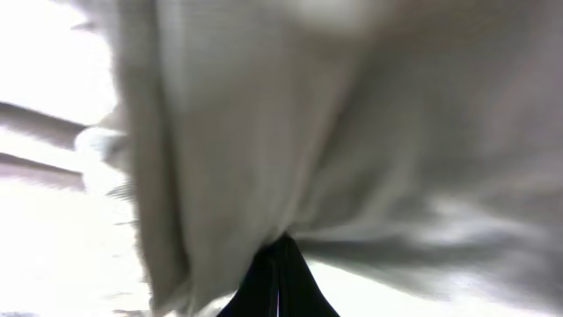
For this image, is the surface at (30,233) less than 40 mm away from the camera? No.
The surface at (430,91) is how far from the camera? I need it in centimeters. 7.7 cm.
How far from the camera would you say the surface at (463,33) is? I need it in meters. 0.069 m.
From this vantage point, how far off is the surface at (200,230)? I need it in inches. 3.8 in.
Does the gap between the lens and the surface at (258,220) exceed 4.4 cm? Yes.
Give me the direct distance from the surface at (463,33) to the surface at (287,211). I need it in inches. 2.7 in.
